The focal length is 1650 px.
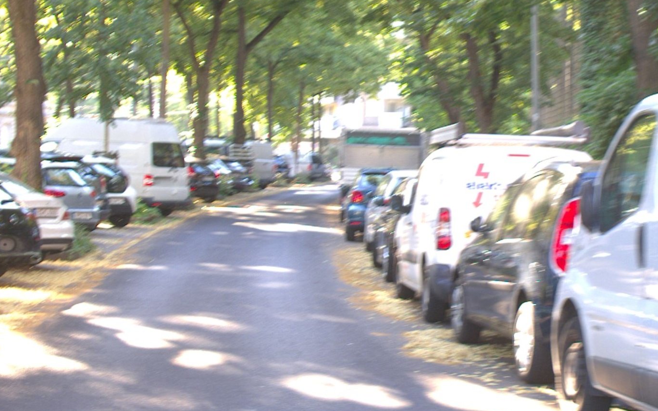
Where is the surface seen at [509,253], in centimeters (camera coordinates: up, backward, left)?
(-37, -1298, -142)

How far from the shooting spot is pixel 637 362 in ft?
28.7

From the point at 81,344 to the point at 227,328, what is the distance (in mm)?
1889

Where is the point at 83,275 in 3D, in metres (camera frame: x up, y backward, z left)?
(-1.01, -24.09, 3.57)

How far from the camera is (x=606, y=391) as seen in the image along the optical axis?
30.9ft

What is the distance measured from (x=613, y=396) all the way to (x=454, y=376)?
3.65m

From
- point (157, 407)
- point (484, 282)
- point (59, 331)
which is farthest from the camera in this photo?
point (59, 331)

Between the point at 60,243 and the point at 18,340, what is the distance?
8.01 metres

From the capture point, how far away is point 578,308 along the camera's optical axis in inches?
388

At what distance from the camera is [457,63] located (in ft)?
187

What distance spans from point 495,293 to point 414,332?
2.90 m

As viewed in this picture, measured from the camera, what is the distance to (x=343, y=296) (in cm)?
1999

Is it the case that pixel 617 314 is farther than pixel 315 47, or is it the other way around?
pixel 315 47

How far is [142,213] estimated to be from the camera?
3575cm

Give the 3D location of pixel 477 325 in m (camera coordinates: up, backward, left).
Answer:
(-1.02, -14.06, -1.27)

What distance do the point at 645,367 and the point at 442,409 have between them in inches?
104

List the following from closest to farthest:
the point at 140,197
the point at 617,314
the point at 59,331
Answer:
the point at 617,314 → the point at 59,331 → the point at 140,197

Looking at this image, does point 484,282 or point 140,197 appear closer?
point 484,282

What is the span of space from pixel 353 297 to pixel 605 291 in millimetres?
10780

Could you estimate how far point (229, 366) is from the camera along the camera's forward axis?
13.1 metres

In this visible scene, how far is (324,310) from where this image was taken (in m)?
18.1

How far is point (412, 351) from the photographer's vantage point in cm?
1425
